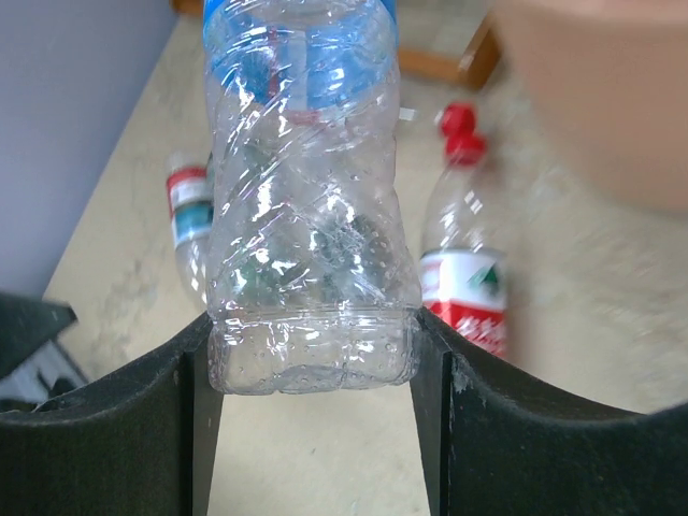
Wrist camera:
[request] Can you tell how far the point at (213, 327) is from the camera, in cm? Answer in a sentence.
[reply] From the viewpoint of this photo, the point at (213, 327) is 11.9 centimetres away.
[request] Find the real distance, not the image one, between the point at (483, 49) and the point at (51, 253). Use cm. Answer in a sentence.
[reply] The actual distance between the point at (483, 49) and the point at (51, 253) is close to 68.6 centimetres.
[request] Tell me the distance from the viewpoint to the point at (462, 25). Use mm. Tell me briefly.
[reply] The point at (462, 25) is at a depth of 449 millimetres.
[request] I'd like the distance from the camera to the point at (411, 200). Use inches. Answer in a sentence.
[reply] Looking through the camera, the point at (411, 200) is about 17.0 inches away.
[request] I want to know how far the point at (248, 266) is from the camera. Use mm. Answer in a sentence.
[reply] The distance between the lens and the point at (248, 266) is 120 millimetres.
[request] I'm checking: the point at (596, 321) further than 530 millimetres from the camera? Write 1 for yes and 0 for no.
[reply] 0
